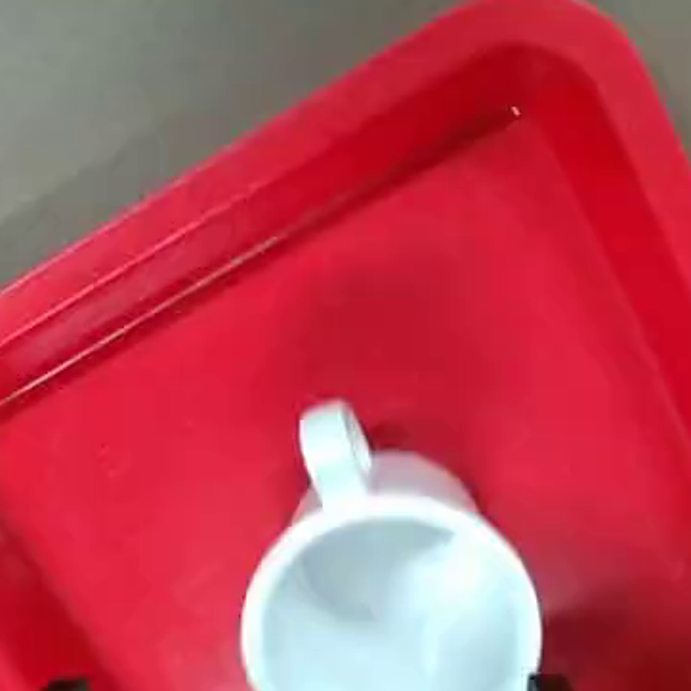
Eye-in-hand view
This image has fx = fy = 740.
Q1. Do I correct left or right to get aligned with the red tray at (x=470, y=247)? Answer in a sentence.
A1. In this image, the red tray sits on the gripper's right.

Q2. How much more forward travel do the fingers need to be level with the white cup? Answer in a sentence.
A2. For the fingertips to be even with the white cup, the arm must advance 2.8 inches.

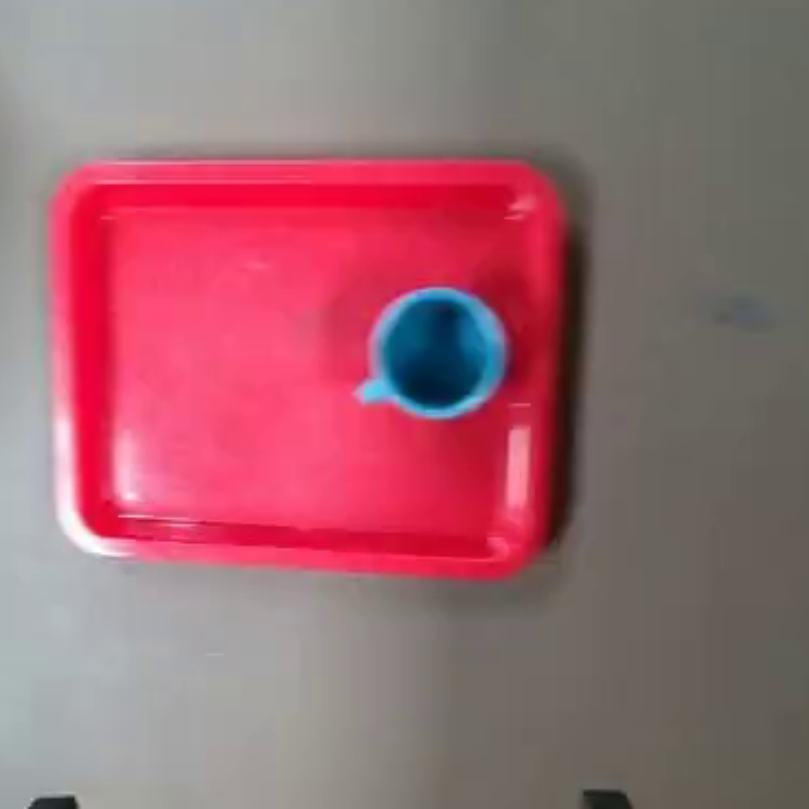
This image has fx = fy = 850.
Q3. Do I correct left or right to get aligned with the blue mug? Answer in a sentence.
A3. In this image, the blue mug sits on the gripper's right.

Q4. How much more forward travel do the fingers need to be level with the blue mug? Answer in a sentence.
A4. For the fingertips to be even with the blue mug, the arm must advance 16.3 inches.

